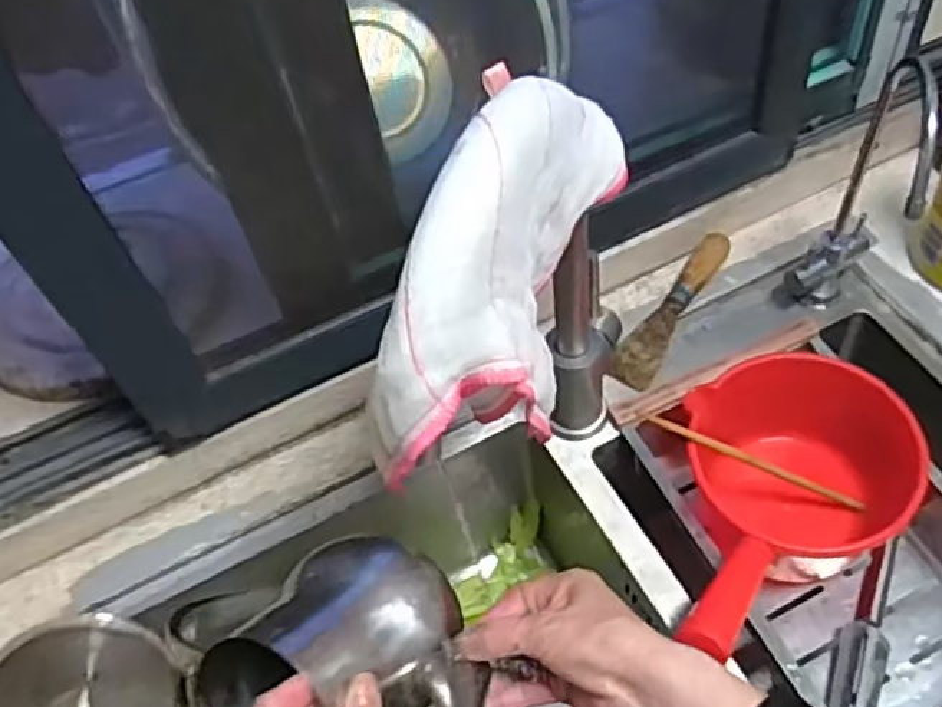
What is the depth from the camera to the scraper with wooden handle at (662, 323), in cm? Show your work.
Edges: (714, 232), (621, 384)
Real span across the view ≈ 16.2 cm
Span in pixels = √((714 − 621)² + (384 − 232)²) = 178 px
Focal length ≈ 880 px
Distance = focal length × real span ÷ span in pixels = 880 × 16.2 ÷ 178 = 80.1 cm
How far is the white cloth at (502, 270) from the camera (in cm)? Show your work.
Edges: (523, 76), (398, 485)
Real span across the view ≈ 20.7 cm
Span in pixels = √((523 − 398)² + (485 − 76)²) = 428 px
Distance = focal length × real span ÷ span in pixels = 880 × 20.7 ÷ 428 = 42.6 cm
